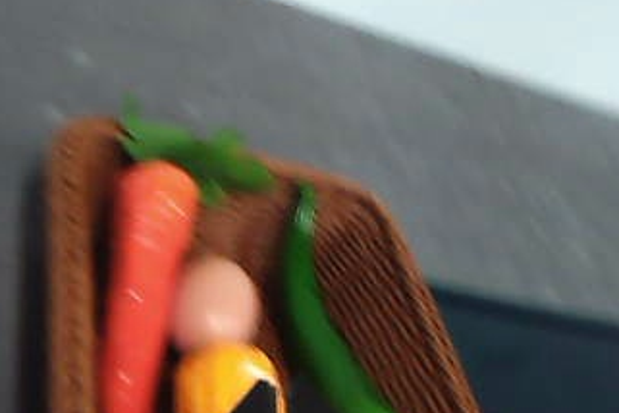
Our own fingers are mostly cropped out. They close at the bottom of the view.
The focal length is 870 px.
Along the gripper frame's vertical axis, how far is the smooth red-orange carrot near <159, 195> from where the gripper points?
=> 74 millimeters down
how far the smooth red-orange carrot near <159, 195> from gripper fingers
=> about 295 millimeters
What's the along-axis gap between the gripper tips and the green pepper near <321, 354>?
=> about 267 millimeters
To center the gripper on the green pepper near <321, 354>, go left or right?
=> right
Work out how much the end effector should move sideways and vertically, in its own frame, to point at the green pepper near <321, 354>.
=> 18 millimeters right and 152 millimeters down
